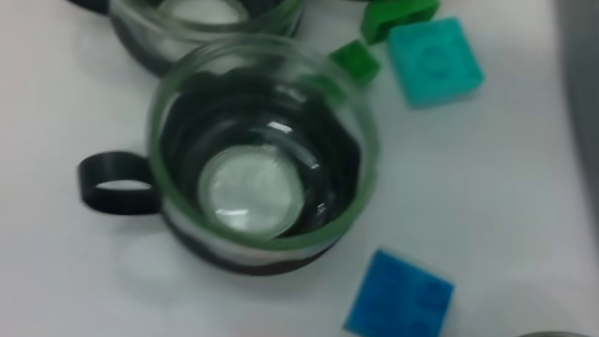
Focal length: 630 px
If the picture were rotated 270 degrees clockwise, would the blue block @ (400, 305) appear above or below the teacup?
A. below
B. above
B
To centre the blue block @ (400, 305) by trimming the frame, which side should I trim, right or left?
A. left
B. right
A
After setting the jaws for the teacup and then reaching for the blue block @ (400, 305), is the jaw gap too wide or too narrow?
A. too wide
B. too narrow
A
